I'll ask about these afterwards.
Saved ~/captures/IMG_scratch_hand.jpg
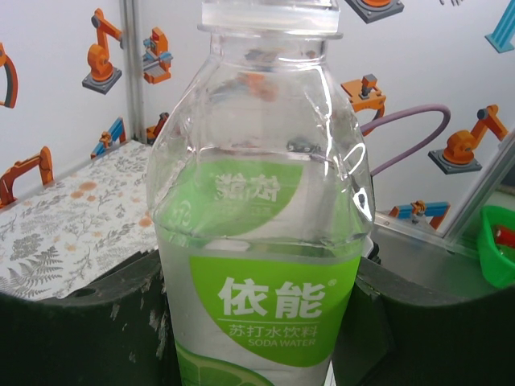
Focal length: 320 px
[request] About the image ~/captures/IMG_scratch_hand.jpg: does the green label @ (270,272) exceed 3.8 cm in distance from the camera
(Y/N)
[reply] Y
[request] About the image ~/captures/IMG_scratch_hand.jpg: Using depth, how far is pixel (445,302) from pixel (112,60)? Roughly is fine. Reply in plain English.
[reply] The 3D distance between pixel (445,302) and pixel (112,60) comes to 103 cm.
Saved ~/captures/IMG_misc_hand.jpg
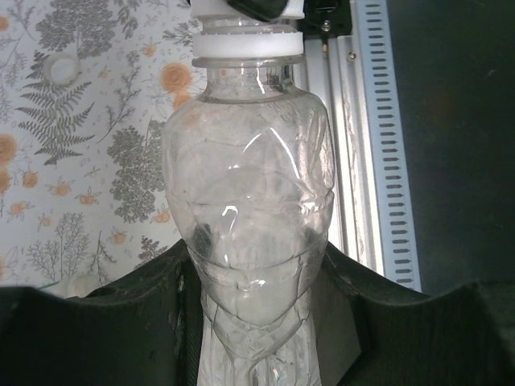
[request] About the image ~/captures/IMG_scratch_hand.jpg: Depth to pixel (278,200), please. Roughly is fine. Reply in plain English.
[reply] Measured from the camera, pixel (278,200) is 7 cm away.
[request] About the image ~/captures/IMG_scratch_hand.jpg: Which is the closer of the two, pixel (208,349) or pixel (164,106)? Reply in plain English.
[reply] In the depth comparison of pixel (208,349) and pixel (164,106), the closer one is pixel (208,349).
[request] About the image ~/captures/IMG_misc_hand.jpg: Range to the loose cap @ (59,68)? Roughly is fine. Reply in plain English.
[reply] The loose cap @ (59,68) appears at a camera distance of 41 cm.
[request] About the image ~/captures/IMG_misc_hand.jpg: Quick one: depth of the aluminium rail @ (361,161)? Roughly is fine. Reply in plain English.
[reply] The picture puts the aluminium rail @ (361,161) at a depth of 38 cm.
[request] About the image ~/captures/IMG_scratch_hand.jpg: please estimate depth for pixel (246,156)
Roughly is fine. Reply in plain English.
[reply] The distance between the camera and pixel (246,156) comes out to 7 cm.
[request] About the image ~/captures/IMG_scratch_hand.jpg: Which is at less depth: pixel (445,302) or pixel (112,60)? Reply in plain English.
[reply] Out of pixel (445,302) and pixel (112,60), closest to the camera is pixel (445,302).
